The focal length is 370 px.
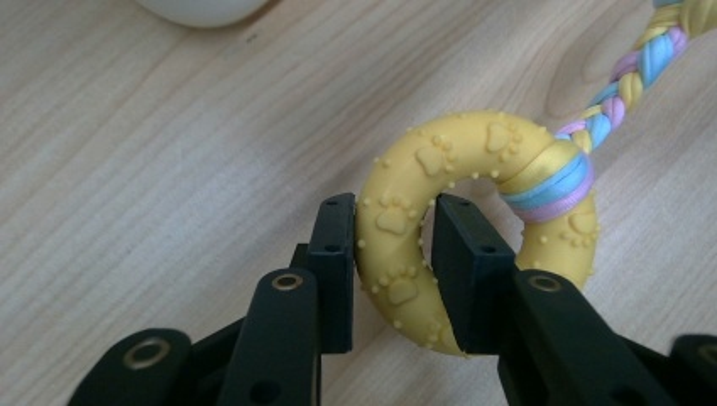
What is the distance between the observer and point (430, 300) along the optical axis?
0.310 feet

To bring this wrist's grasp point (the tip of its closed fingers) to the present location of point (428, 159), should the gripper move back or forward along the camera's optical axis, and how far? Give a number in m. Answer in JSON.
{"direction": "back", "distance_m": 0.023}

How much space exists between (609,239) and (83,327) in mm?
195

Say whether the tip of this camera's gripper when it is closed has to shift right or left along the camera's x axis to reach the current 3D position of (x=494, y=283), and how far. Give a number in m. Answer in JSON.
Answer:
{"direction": "right", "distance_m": 0.018}

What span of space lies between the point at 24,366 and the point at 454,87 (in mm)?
188

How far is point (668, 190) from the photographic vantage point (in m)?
0.140

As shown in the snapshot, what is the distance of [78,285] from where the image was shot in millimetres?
133

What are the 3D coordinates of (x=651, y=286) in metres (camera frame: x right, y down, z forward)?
(0.108, 0.031, 0.134)

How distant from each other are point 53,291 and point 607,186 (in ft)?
0.689

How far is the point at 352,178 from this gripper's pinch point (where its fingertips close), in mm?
34

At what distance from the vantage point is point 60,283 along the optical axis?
0.435 feet

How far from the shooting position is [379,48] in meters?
0.150

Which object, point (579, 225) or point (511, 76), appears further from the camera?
point (511, 76)

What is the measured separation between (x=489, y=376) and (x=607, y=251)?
0.210ft

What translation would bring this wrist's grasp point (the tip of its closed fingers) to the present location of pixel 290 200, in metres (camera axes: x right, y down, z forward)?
(-0.035, -0.009, 0.025)

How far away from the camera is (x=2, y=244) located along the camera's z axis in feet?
0.441

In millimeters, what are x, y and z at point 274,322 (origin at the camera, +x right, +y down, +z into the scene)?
(-14, 20, 61)

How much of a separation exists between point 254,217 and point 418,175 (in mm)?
72

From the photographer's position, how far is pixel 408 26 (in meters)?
0.152

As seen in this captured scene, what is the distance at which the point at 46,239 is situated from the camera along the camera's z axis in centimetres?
13.5

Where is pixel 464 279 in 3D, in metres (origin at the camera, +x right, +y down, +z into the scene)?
(0.023, 0.017, 0.080)

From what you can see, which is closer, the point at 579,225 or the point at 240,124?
the point at 579,225

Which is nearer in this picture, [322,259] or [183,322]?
[322,259]

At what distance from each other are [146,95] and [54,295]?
0.267ft

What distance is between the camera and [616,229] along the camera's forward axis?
137mm
